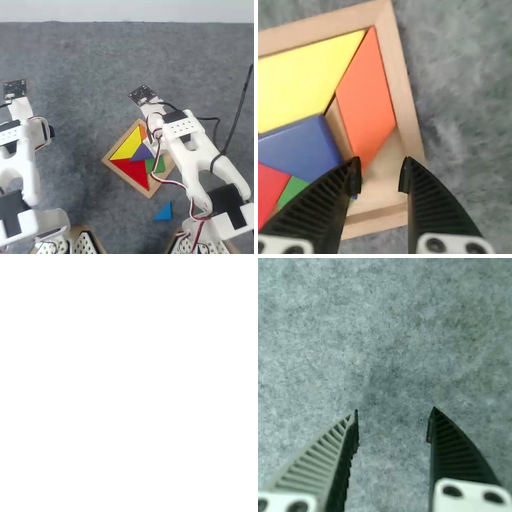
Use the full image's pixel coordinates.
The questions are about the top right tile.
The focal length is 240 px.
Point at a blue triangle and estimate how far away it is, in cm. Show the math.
Position in the image: (294, 150)
Opposite edges: (275, 128), (293, 176)
Size in pixels = √((293 − 275)² + (176 − 128)²) = 51 px
Physical size ≈ 2.7 cm
Depth = focal length × physical size / size in pixels = 240 × 2.7 / 51 = 12.7 cm
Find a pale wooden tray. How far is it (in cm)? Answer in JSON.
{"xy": [403, 90], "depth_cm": 12.2}
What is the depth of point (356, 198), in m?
0.146
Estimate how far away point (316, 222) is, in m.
0.084
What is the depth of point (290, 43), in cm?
11.5
